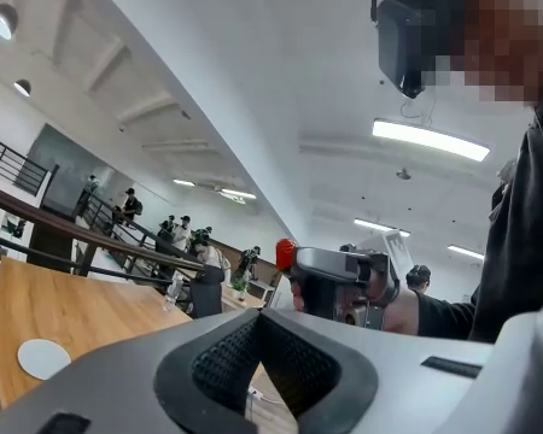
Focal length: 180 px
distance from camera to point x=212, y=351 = 64 millimetres
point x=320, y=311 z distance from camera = 232 millimetres
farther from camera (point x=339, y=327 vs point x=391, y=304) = point x=391, y=304
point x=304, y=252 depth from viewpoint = 200 millimetres
